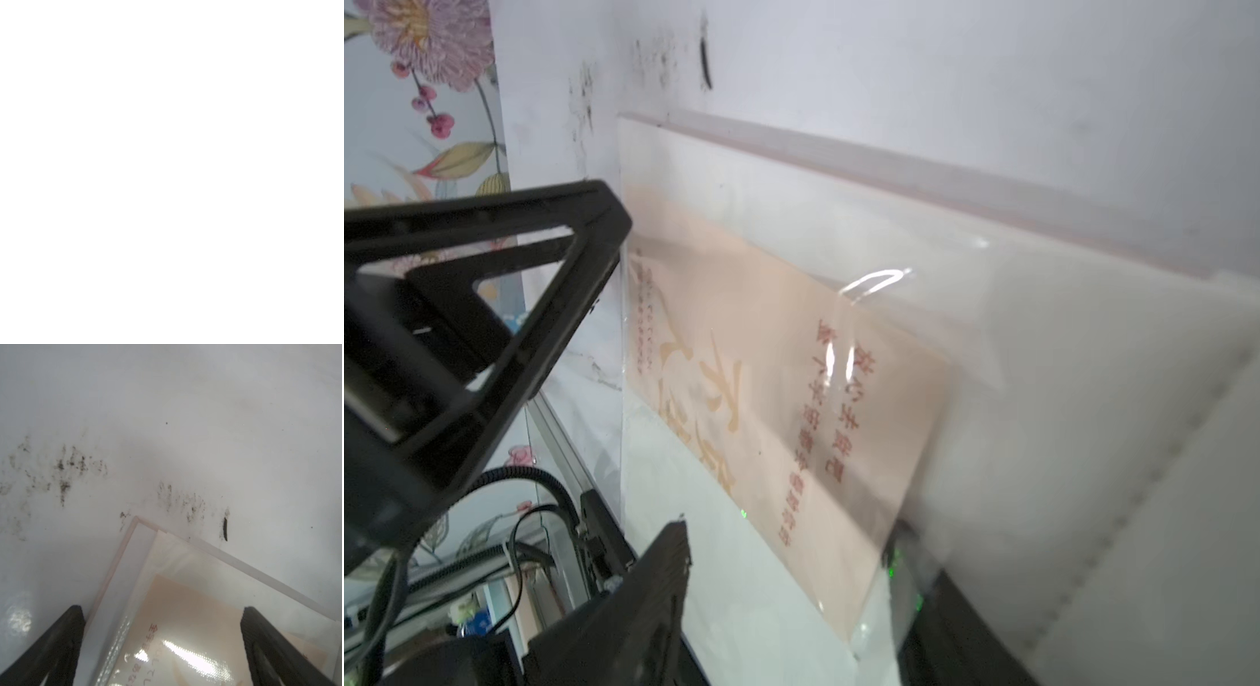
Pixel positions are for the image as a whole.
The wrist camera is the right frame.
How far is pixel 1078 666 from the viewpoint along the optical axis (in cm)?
7.3

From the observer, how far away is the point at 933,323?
76mm

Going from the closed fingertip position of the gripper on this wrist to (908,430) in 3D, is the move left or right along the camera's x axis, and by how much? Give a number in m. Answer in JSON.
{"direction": "right", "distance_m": 0.027}

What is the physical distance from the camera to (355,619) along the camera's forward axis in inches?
16.11

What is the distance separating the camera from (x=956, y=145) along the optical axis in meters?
0.07

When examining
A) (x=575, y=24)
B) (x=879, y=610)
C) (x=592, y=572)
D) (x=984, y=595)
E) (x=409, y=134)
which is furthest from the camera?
(x=409, y=134)

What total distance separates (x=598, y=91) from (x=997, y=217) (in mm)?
175

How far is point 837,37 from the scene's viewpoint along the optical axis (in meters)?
0.08

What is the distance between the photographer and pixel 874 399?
0.09 meters

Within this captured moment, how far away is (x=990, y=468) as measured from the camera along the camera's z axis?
7.5 cm

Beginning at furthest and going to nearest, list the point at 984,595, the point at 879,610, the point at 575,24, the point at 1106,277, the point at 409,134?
the point at 409,134
the point at 575,24
the point at 879,610
the point at 984,595
the point at 1106,277

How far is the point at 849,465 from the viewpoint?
9.9 cm

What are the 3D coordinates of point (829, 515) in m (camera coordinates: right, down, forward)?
(0.007, 0.045, 0.109)

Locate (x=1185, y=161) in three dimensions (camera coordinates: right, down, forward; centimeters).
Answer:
(5.1, -2.2, 5.2)

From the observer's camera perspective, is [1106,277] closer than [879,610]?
Yes

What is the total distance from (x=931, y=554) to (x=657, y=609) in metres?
0.06

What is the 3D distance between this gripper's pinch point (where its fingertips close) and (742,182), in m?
0.09

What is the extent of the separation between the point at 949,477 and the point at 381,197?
46.9 centimetres

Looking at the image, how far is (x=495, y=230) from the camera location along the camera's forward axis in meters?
0.08

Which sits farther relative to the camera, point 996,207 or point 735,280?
point 735,280

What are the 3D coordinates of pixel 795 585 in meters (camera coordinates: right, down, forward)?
(-0.002, 0.074, 0.129)

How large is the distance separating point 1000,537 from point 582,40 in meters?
0.23

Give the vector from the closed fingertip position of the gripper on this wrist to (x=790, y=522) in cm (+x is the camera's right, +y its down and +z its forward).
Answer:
(0.0, 0.5, 2.6)

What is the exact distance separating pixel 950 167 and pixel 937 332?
0.03 m

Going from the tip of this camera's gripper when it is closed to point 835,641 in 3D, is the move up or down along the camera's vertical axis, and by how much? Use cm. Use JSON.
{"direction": "down", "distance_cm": 3.7}

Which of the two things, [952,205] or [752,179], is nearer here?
[952,205]

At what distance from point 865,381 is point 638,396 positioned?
139 mm
